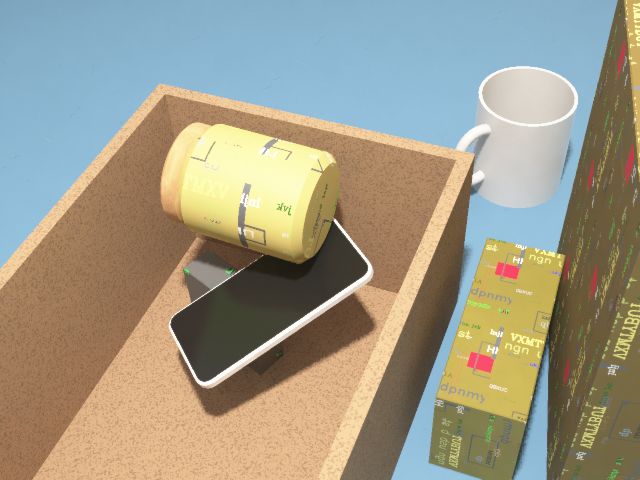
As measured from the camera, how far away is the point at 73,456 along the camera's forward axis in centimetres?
63.9

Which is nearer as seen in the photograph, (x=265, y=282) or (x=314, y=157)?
(x=314, y=157)

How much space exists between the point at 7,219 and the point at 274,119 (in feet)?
1.094

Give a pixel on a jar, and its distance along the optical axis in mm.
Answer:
(251, 190), 571 mm

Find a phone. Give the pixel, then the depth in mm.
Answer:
(265,306), 617 mm

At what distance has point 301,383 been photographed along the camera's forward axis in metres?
0.675

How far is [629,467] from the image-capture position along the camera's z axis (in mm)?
522

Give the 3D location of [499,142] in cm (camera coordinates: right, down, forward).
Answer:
(16.1, -8.8, 75.5)

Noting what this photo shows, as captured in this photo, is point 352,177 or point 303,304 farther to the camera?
point 352,177

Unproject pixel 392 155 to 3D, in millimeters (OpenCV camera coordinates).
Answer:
(54, -62, 621)

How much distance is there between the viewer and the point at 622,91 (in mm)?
481

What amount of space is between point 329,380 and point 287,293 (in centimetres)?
9.9

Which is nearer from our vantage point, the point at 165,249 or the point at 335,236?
the point at 335,236

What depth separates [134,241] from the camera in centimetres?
68.2

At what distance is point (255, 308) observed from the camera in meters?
0.619

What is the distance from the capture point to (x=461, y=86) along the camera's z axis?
935 millimetres

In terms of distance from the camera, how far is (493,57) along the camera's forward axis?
3.181ft

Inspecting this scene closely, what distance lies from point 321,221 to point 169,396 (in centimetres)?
19.5

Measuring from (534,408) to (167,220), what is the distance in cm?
34.1
